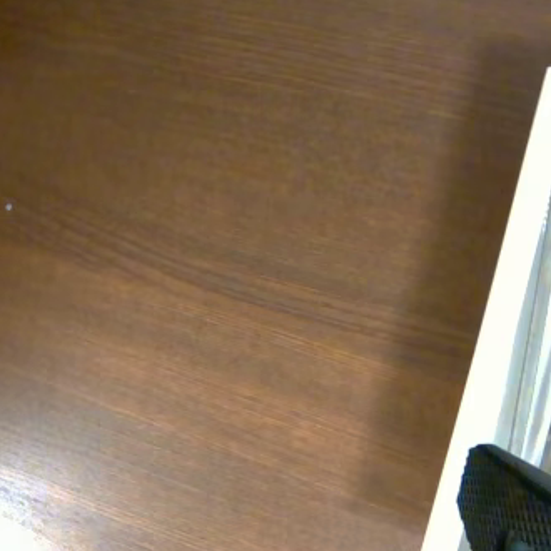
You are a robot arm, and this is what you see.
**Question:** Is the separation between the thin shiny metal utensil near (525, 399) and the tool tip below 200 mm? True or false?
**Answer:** False.

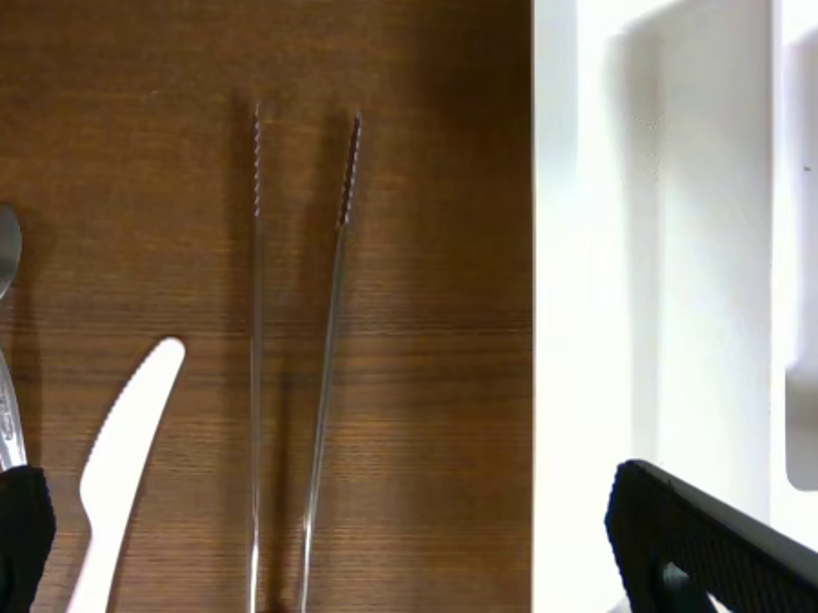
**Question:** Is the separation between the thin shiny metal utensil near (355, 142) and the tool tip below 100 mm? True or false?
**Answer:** False.

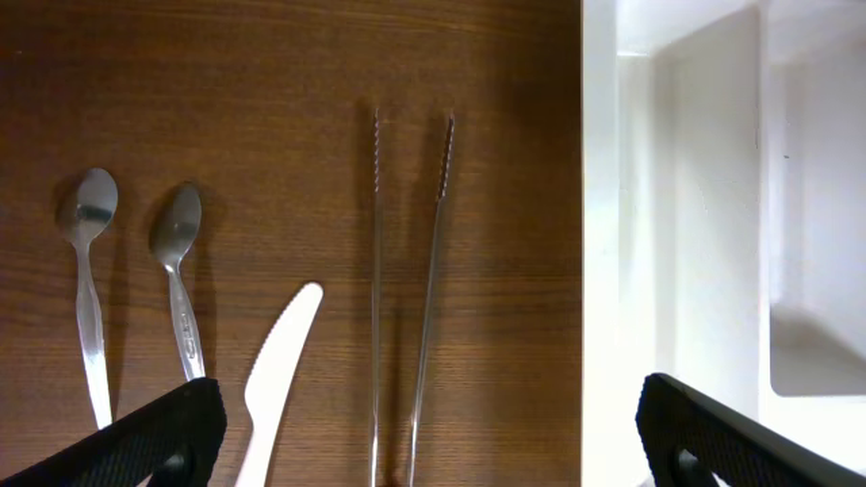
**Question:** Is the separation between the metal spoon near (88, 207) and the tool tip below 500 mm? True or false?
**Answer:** True.

